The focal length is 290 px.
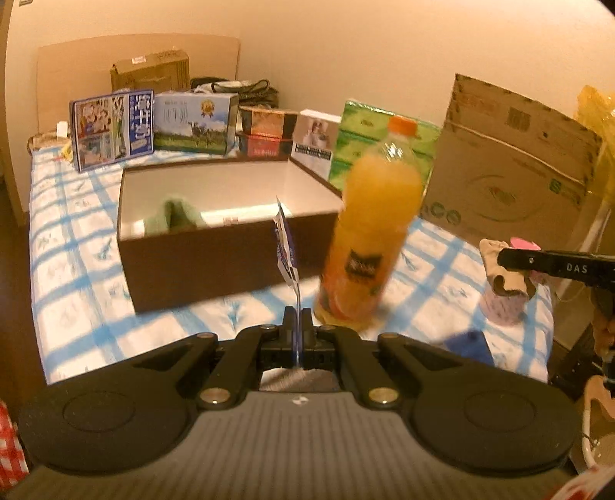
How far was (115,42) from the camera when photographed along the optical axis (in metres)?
1.009

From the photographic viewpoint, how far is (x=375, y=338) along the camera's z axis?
0.365 metres

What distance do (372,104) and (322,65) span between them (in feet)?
1.212

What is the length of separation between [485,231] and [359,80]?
0.987 metres

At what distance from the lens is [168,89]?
4.005 ft

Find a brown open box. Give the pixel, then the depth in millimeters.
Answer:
(215, 250), 331 millimeters

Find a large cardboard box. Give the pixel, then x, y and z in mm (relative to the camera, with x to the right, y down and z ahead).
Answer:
[511, 169], at (483, -170, 511)

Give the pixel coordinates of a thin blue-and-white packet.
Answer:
[286,245]

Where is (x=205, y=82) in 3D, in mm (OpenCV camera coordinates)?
(-580, -989, 1489)

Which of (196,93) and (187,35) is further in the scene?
(187,35)

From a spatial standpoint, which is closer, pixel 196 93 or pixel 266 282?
pixel 266 282

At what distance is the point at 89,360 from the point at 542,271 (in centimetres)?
48.3

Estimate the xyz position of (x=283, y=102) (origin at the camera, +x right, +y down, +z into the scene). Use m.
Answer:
(-0.099, -0.838, 1.559)

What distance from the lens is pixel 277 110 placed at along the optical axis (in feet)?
2.732

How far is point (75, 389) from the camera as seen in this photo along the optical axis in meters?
0.045

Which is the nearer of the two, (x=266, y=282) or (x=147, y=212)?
(x=266, y=282)

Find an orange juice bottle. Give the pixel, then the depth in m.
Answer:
(373, 238), 0.298 m

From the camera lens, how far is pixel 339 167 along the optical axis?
760 mm

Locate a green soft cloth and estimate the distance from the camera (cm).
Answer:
(173,215), 42.5 cm

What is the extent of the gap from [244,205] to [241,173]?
76mm

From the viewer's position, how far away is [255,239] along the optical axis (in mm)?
353

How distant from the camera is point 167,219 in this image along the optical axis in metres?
0.414
